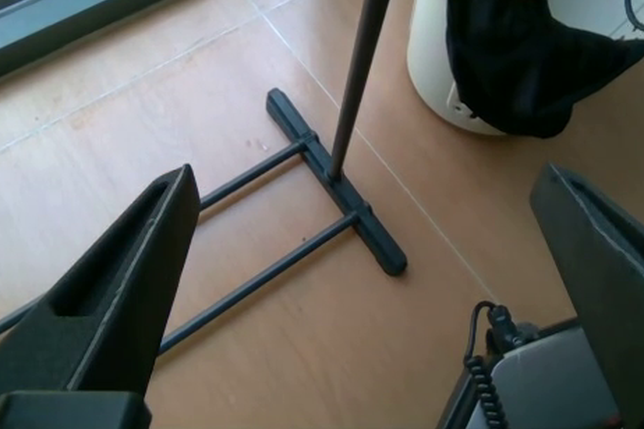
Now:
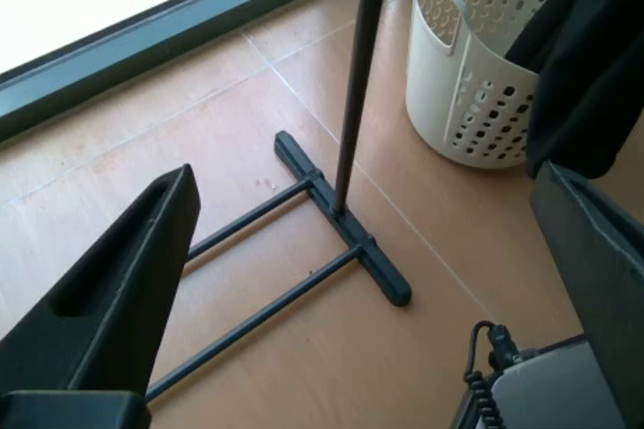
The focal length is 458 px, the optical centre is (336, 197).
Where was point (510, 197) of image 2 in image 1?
[512, 165]
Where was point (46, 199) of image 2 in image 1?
[21, 157]
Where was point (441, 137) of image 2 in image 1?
[443, 100]
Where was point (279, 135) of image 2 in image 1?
[271, 93]
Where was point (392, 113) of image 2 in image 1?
[391, 70]
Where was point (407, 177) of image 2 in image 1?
[406, 141]
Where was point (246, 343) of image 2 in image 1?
[236, 311]
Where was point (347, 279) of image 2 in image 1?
[341, 247]
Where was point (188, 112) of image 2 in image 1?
[173, 64]
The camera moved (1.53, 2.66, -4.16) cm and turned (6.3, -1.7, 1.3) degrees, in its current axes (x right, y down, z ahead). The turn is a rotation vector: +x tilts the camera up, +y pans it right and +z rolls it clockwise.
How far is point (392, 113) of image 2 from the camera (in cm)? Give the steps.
Match in image 1: (391, 70)
Lens distortion: small
Without the rotation = (391, 70) rotated by (-6.3, 1.7, -1.3) degrees = (401, 121)
Parallax in x = 401 - 392 = 9 px, too small to triangulate
Depth by eye ~ 101.6 cm
